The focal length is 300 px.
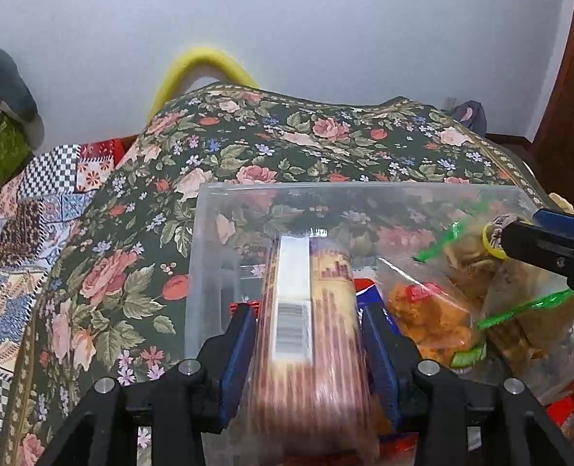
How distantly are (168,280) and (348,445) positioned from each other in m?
0.176

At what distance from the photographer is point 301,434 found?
7.9cm

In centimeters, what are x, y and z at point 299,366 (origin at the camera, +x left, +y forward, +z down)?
(-0.4, 9.4, 4.5)

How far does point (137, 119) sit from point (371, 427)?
1.436 m

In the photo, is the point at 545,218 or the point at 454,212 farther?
the point at 454,212

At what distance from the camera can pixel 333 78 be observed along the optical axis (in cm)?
121.3

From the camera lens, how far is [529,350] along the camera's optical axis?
0.145 metres

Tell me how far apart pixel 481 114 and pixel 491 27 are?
545mm

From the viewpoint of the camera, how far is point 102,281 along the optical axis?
8.42 inches

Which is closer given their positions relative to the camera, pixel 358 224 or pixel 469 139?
pixel 358 224

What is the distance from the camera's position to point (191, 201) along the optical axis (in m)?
0.272

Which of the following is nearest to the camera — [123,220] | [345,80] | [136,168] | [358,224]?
[358,224]

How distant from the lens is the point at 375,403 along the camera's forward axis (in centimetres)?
8.6

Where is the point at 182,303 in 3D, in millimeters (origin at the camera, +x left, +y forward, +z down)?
(75, 196, 50)

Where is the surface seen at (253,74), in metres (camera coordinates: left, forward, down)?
(0.155, 1.148, -0.682)

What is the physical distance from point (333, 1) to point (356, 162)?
104.2 centimetres

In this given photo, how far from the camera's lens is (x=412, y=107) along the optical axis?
0.496m

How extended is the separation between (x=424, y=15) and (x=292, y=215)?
143.0cm

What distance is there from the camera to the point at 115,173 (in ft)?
1.167

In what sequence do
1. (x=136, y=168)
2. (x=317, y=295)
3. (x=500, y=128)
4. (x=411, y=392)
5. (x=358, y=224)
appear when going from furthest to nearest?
(x=500, y=128) > (x=136, y=168) > (x=358, y=224) > (x=317, y=295) > (x=411, y=392)

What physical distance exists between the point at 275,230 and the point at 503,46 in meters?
1.836

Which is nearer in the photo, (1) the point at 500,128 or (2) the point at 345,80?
(2) the point at 345,80

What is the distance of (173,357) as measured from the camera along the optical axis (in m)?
0.169
